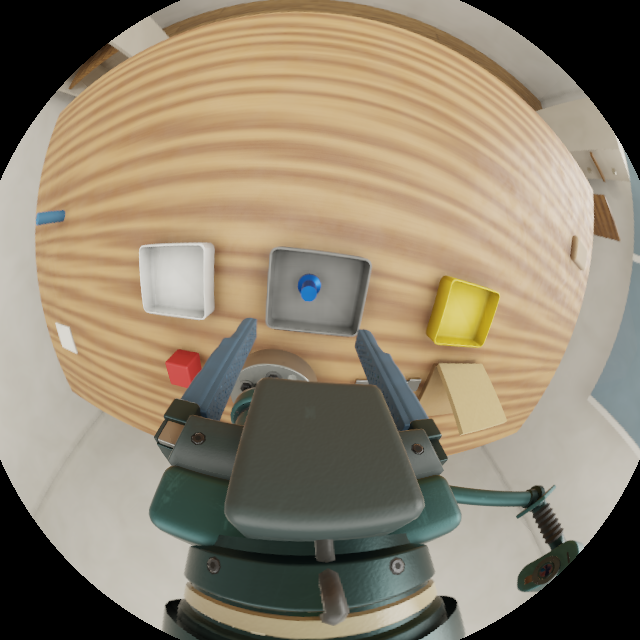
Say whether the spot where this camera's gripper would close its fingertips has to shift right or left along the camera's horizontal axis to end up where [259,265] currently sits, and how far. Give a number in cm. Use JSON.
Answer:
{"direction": "left", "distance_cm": 7.6}

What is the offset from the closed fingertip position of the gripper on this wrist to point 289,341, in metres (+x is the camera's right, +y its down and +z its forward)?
(-0.038, 0.024, 0.163)

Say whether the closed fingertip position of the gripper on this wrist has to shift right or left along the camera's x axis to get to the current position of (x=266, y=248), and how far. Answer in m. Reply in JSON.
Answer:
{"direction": "left", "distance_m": 0.064}

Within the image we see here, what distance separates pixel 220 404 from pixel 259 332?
24.4 centimetres

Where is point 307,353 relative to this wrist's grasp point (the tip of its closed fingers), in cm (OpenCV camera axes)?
(-1.0, 4.4, 17.2)

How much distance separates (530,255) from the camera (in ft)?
0.924

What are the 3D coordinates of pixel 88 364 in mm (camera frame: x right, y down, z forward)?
(-698, 134, 344)

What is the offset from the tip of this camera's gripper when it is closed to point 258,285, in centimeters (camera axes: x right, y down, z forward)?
(-7.9, -6.1, 12.7)

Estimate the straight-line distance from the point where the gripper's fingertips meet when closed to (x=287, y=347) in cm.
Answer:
17.5

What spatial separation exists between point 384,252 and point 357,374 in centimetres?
21.1

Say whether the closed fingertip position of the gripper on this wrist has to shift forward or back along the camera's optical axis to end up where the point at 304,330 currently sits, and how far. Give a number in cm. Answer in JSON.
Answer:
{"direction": "forward", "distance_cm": 11.9}

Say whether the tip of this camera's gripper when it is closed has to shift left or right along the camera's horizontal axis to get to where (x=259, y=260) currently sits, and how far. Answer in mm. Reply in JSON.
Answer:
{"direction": "left", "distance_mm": 75}

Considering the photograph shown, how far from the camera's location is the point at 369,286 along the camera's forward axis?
0.303 m

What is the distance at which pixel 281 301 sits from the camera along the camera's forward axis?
0.302 m

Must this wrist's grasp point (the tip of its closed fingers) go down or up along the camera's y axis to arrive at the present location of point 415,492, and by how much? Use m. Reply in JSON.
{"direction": "down", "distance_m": 0.017}

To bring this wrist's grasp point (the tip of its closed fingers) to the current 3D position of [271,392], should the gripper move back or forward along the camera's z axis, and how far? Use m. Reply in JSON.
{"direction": "back", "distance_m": 0.125}

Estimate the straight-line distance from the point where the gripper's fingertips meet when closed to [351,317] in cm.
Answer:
15.9

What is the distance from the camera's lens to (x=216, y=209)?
0.817 ft

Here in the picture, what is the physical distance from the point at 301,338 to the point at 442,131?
16.91 inches

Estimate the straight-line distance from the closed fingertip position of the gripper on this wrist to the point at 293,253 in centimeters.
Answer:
15.1
